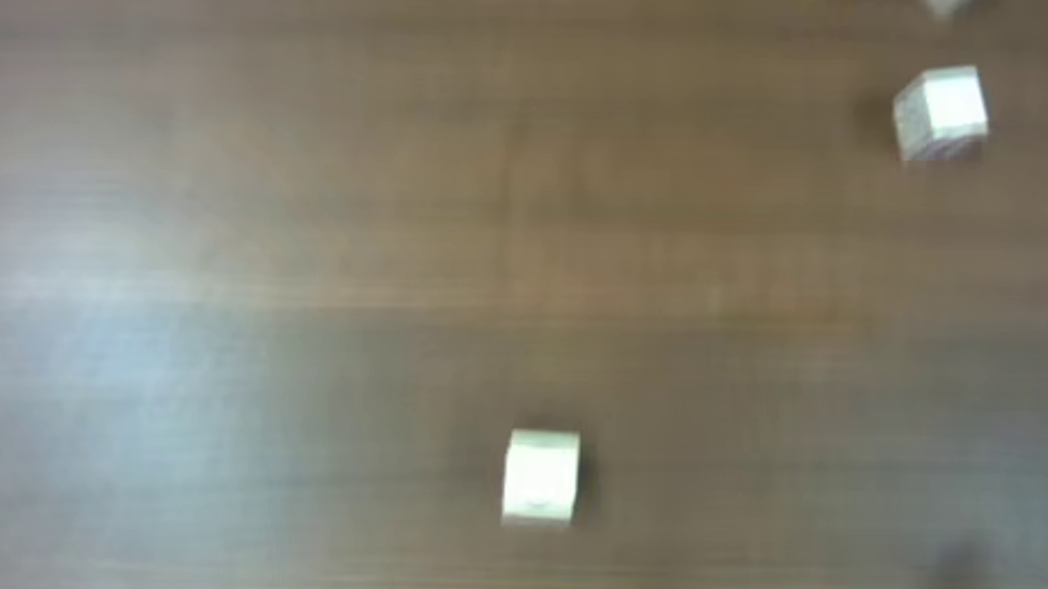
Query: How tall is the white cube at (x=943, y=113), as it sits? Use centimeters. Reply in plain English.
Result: It stands 3.1 cm high.
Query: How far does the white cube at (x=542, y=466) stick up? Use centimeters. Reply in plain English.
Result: It's 2.7 cm tall.
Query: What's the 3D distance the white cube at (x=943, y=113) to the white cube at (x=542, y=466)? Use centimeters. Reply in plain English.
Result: Roughly 26.8 cm in a straight line.
